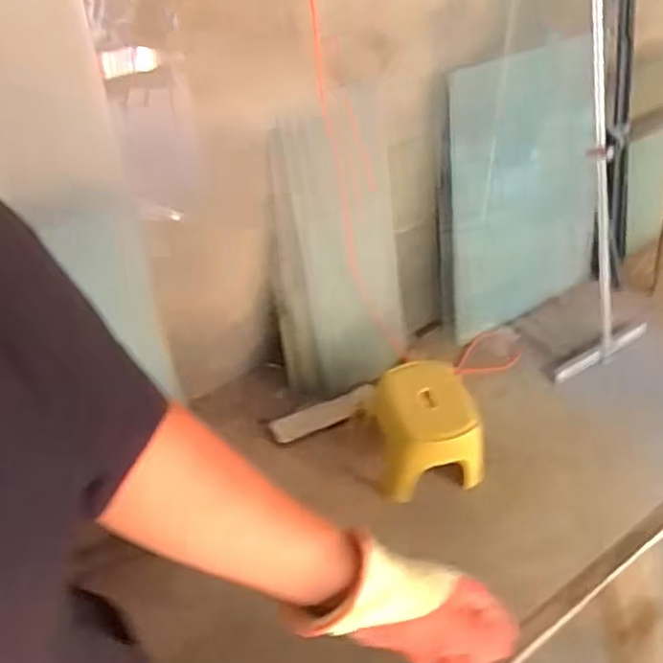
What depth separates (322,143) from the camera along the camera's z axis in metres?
1.82

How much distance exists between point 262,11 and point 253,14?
2.0 cm

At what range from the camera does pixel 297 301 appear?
196.6 cm

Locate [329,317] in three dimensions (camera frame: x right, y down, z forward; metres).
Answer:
(-0.007, -0.043, 2.079)

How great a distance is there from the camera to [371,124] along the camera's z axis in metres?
1.84

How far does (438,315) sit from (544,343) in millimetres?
367

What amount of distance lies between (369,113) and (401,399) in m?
0.78

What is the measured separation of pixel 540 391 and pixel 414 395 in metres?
0.55

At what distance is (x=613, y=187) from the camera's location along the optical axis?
2267mm

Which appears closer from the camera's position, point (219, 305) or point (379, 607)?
point (379, 607)

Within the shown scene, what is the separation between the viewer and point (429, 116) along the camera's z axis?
1904 millimetres

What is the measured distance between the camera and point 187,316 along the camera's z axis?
6.424 feet

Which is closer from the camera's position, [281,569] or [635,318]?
[281,569]

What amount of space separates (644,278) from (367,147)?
4.253 ft

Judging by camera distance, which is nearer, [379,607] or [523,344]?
[379,607]

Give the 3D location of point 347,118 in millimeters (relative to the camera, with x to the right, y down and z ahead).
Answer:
(43, -575, 1810)

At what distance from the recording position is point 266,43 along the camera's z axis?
154.7cm

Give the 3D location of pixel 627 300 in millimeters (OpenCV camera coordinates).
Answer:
(1101, -116, 2498)

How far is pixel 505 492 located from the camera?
5.906ft

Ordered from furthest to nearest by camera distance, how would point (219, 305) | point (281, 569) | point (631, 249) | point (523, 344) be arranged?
point (631, 249) → point (523, 344) → point (219, 305) → point (281, 569)

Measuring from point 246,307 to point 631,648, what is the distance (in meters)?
1.44

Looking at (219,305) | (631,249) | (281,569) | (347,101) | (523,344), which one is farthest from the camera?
(631,249)

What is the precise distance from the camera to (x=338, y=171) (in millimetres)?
1913
